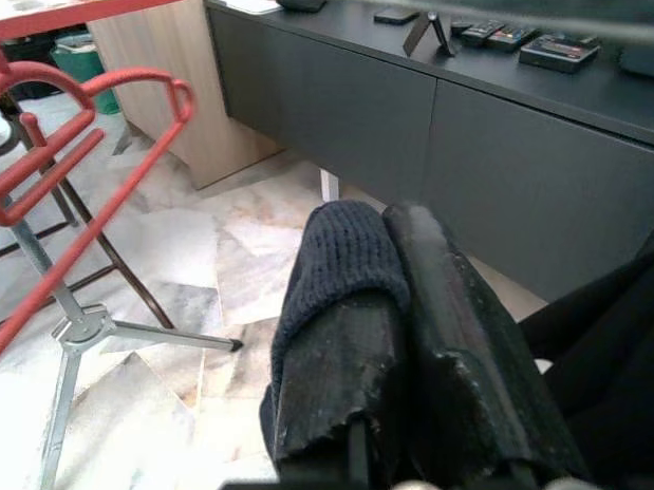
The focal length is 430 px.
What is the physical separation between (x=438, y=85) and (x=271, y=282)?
1.989ft

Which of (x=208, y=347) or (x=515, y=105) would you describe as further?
(x=208, y=347)

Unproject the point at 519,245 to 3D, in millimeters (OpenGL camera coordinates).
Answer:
(323, -1, -718)

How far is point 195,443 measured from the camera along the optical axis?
2.626 feet

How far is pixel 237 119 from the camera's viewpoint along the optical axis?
126.5 centimetres

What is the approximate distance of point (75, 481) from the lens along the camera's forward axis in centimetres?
76.5

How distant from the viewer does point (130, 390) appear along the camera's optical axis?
883mm

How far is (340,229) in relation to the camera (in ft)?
0.23

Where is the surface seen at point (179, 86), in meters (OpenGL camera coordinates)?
(-0.128, 0.137, -0.369)

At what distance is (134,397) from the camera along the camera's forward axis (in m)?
0.87

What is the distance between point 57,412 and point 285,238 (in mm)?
653

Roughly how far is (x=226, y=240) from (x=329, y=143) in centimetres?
41.3

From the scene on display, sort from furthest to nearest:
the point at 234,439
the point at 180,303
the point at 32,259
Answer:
the point at 180,303
the point at 234,439
the point at 32,259

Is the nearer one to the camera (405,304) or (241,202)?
(405,304)

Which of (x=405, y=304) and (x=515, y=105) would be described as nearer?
(x=405, y=304)

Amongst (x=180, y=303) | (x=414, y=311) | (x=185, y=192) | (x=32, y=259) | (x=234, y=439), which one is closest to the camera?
(x=414, y=311)

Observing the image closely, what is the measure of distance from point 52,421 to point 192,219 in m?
0.68

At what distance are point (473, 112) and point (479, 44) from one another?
0.533 feet

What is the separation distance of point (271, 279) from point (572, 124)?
2.405 ft

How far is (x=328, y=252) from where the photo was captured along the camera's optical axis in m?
0.07

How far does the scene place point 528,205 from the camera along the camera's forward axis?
66.8 cm

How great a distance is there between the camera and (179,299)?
1049 millimetres

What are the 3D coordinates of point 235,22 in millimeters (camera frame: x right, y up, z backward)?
(-223, 541, -1038)
